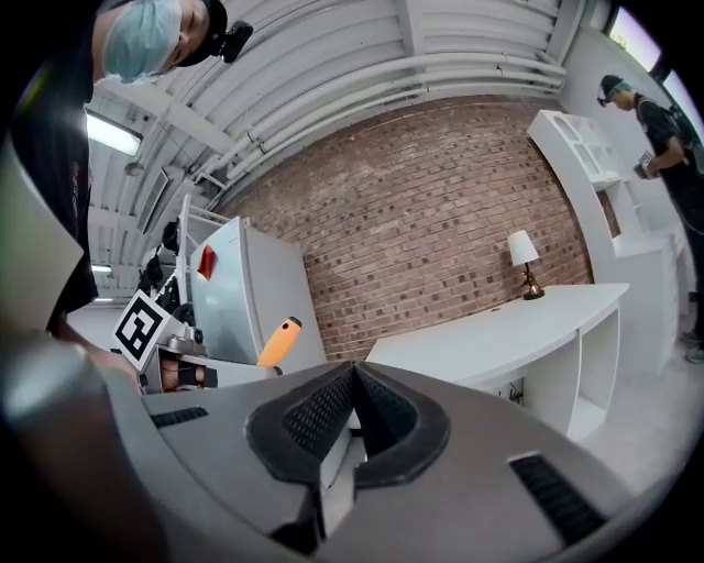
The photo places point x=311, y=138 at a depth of 1.343 metres.
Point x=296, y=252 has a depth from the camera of 1.135 metres.
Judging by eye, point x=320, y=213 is 1.261 metres from the camera.
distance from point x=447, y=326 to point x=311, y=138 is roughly 1.984 metres
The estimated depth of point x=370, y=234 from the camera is 1.132 metres.
